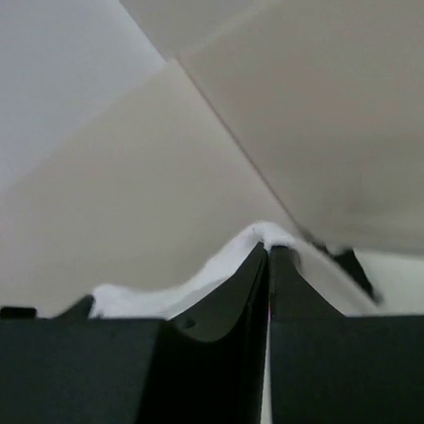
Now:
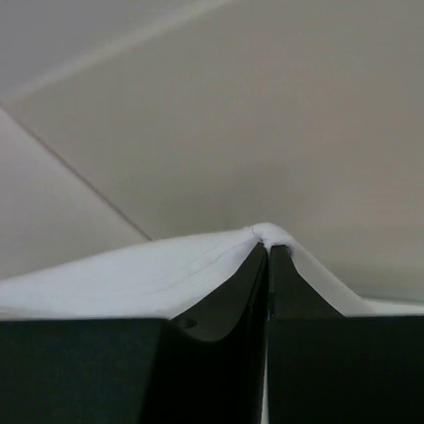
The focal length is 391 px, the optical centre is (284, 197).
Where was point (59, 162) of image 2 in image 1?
[221, 118]
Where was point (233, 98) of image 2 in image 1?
[398, 29]
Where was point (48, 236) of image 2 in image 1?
[203, 180]
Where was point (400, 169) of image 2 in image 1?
out of view
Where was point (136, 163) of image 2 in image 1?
[289, 113]
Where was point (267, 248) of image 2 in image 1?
on the gripper
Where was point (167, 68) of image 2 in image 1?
[339, 4]
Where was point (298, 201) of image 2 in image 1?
out of view
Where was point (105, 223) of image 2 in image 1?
[248, 179]
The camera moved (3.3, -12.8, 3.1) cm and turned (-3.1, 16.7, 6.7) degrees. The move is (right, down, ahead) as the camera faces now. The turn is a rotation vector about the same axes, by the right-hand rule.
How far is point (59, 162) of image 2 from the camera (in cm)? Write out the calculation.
Match in image 1: (221, 118)
Lens distortion: small
With the camera's turn undone = (221, 118) rotated by (3.1, -16.7, -6.7) degrees = (81, 102)
Disparity in y = 102 - 162 = -60 px
Pixels from centre = 102 - 197 = -95 px
Depth = (focal length * move down - pixels from centre * move ahead) / disparity = (391 * (-12.8) - (-95) * 3.1) / (-60) = (-5004.8 - (-294.5)) / (-60) = -4710.3 / (-60) = 78.5 cm
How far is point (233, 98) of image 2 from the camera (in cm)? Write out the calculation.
Match in image 1: (398, 29)
Lens distortion: small
With the camera's turn undone = (398, 29) rotated by (3.1, -16.7, -6.7) degrees = (261, 4)
Disparity in y = 4 - 98 = -94 px
Pixels from centre = 4 - 197 = -193 px
Depth = (focal length * move down - pixels from centre * move ahead) / disparity = (391 * (-12.8) - (-193) * 3.1) / (-94) = (-5004.8 - (-598.3)) / (-94) = -4406.5 / (-94) = 46.9 cm
